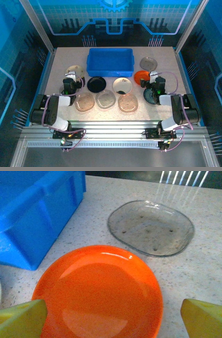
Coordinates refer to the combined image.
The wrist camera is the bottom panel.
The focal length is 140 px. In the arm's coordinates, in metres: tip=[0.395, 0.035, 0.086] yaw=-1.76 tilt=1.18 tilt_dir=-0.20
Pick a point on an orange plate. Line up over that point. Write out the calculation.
Orange plate: pixel (98, 293)
Going straight down, the gripper lands at: (110, 331)
Error right in the image ≈ -0.015 m
Error up in the image ≈ 0.044 m
Image right, in the arm's axes = (cos(yaw), sin(yaw)) = (cos(-1.76), sin(-1.76)) = (-0.188, -0.982)
Image up, in the arm's axes = (-sin(yaw), cos(yaw)) = (0.982, -0.188)
Move = error right * image right + error up * image up = -0.015 * (-0.188, -0.982) + 0.044 * (0.982, -0.188) = (0.046, 0.006) m
Target = tip + move = (0.395, 0.035) + (0.046, 0.006) = (0.441, 0.041) m
Length of the move = sqrt(0.046^2 + 0.006^2) = 0.046 m
Already lined up (within 0.02 m)? 0.046 >= 0.02, so no
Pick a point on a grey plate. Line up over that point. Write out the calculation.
Grey plate: pixel (150, 227)
Going straight down, the gripper lands at: (110, 331)
Error right in the image ≈ 0.078 m
Error up in the image ≈ 0.180 m
Image right, in the arm's axes = (cos(yaw), sin(yaw)) = (cos(-1.76), sin(-1.76)) = (-0.188, -0.982)
Image up, in the arm's axes = (-sin(yaw), cos(yaw)) = (0.982, -0.188)
Move = error right * image right + error up * image up = 0.078 * (-0.188, -0.982) + 0.180 * (0.982, -0.188) = (0.162, -0.110) m
Target = tip + move = (0.395, 0.035) + (0.162, -0.110) = (0.557, -0.075) m
Length of the move = sqrt(0.162^2 + (-0.110)^2) = 0.196 m
Already lined up (within 0.02 m)? 0.196 >= 0.02, so no
